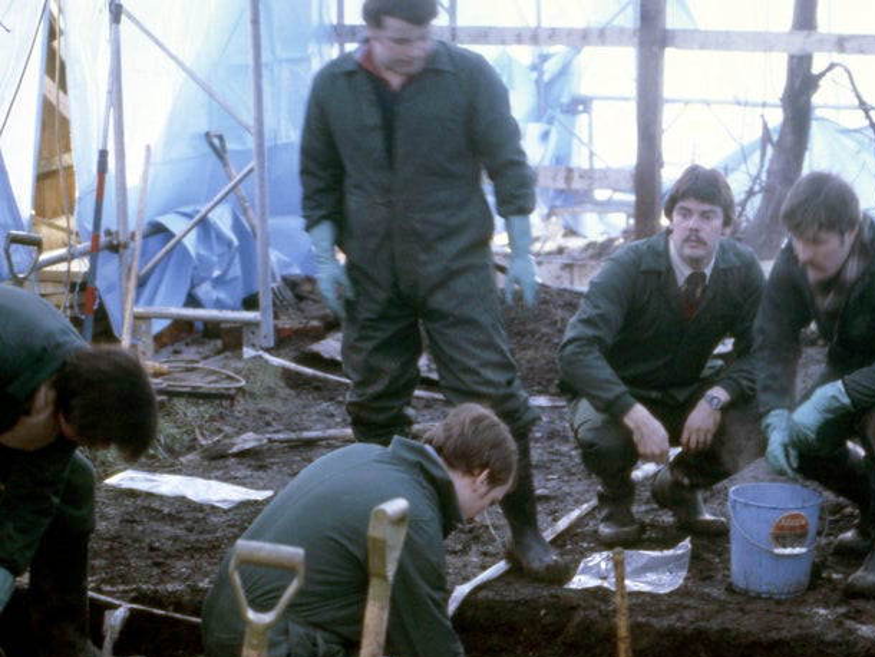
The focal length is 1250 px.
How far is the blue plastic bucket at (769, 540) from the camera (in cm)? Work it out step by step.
Edge pixels: (775, 481), (775, 598)
True size ~ 37.7 cm
Size in the image = 598 - 481 = 117 px
Distance from the camera = focal length * true size / size in the image = 1250 * 37.7 / 117 = 402.8 cm
